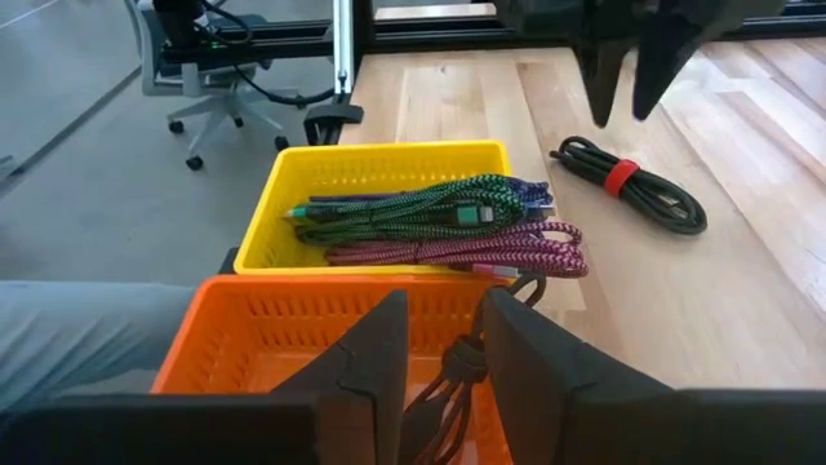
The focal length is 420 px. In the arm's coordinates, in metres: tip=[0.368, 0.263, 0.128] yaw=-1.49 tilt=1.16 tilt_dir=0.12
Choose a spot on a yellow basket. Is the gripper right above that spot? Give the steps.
Yellow basket: at (376, 165)
Where the gripper would land: below the image
Error right in the image ≈ -0.040 m
Error up in the image ≈ 0.173 m
Image right, in the arm's axes = (cos(yaw), sin(yaw)) = (cos(-1.49), sin(-1.49)) = (0.081, -0.997)
Image up, in the arm's axes = (-sin(yaw), cos(yaw)) = (0.997, 0.081)
Move = error right × image right + error up × image up = -0.040 × (0.081, -0.997) + 0.173 × (0.997, 0.081) = (0.169, 0.054) m
New position = tip + move = (0.368, 0.263) + (0.169, 0.054) = (0.537, 0.317) m
Length of the move = √(0.169² + 0.054²) = 0.177 m
Lined up (within 0.02 m)? 0.177 ≥ 0.02, so no
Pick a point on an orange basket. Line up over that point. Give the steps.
Orange basket: at (278, 339)
Where the gripper would land: below the image
Error right in the image ≈ -0.091 m
Error up in the image ≈ 0.060 m
Image right, in the arm's axes = (cos(yaw), sin(yaw)) = (cos(-1.49), sin(-1.49)) = (0.081, -0.997)
Image up, in the arm's axes = (-sin(yaw), cos(yaw)) = (0.997, 0.081)
Move = error right × image right + error up × image up = -0.091 × (0.081, -0.997) + 0.060 × (0.997, 0.081) = (0.052, 0.096) m
New position = tip + move = (0.368, 0.263) + (0.052, 0.096) = (0.420, 0.359) m
Length of the move = √(0.052² + 0.096²) = 0.109 m
Lined up before the move (within 0.02 m)? 0.109 ≥ 0.02, so no
